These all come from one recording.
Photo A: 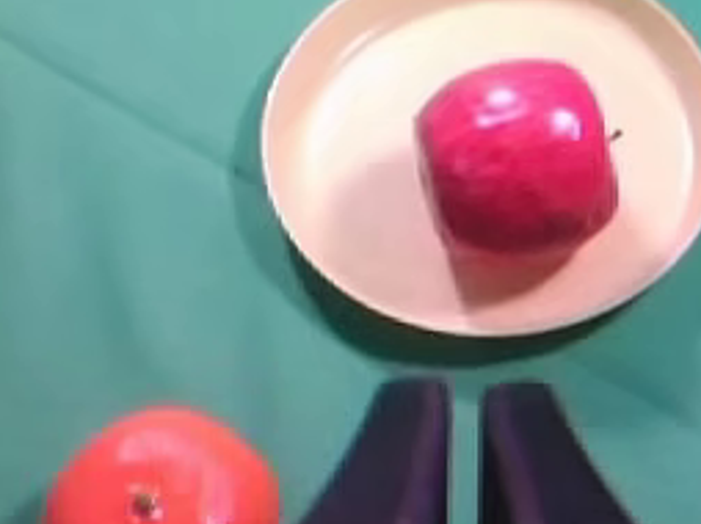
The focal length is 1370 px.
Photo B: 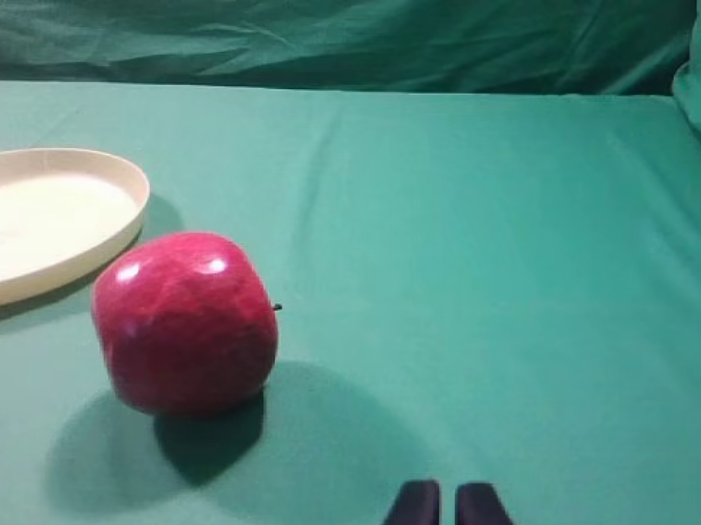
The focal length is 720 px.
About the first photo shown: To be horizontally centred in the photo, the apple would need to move left.
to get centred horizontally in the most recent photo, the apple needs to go right.
